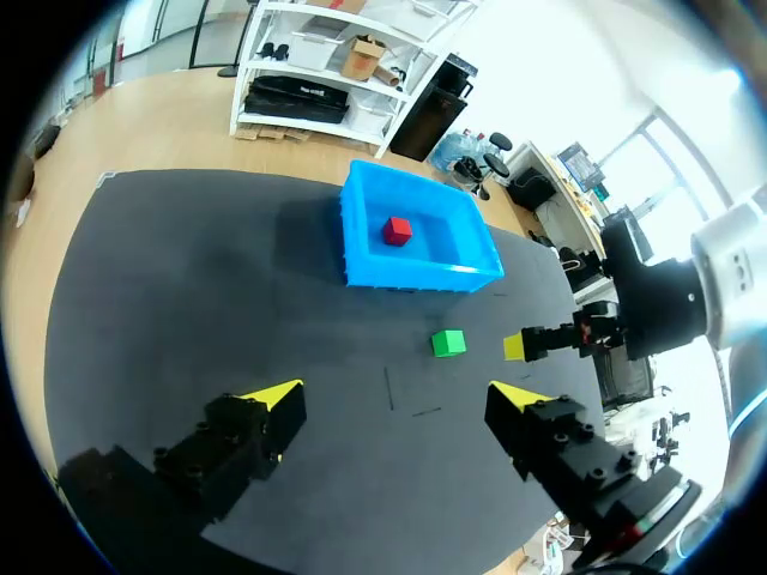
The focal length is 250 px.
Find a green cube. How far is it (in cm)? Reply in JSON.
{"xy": [450, 343], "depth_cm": 30.3}
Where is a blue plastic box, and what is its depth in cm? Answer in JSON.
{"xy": [358, 246], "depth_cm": 25.8}
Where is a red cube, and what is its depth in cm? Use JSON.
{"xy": [396, 229], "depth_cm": 33.9}
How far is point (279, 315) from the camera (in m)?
0.251
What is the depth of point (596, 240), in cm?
155.4
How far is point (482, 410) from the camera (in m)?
0.316
